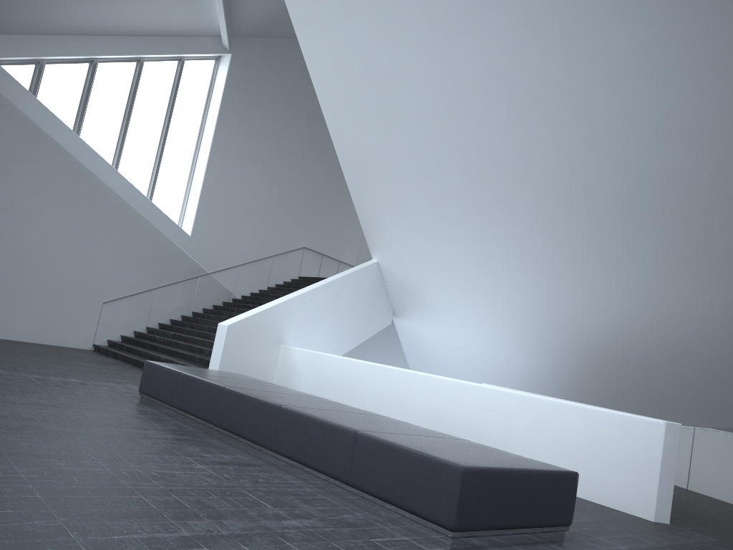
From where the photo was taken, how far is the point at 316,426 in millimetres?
5592

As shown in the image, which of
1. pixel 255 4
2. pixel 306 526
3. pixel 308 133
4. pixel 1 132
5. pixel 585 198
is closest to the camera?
pixel 306 526

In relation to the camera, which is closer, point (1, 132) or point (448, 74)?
point (448, 74)

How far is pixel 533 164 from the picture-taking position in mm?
9782

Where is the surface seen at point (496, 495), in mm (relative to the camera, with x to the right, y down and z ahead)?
(930, 1581, 4546)

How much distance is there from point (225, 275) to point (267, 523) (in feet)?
54.7

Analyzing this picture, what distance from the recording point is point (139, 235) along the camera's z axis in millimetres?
17584

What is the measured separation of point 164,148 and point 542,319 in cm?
1218

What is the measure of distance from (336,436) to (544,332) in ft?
27.0

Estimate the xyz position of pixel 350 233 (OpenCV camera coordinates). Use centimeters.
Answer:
(-65, -166, 2564)

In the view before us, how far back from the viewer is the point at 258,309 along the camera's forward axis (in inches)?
494

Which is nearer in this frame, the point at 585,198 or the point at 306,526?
the point at 306,526

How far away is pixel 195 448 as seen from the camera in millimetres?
6149

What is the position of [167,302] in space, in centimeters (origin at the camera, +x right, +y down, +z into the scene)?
(-582, 80, 1853)

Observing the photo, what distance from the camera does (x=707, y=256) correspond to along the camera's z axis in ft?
27.2

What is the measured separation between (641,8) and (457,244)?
6726 mm

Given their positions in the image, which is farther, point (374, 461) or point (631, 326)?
point (631, 326)

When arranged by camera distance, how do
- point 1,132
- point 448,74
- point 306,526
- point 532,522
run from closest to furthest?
point 306,526 < point 532,522 < point 448,74 < point 1,132

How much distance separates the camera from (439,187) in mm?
12273

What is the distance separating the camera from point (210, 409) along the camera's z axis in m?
7.06

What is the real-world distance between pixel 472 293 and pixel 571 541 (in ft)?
29.1

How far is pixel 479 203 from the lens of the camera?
11549 millimetres

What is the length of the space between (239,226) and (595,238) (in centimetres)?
1334
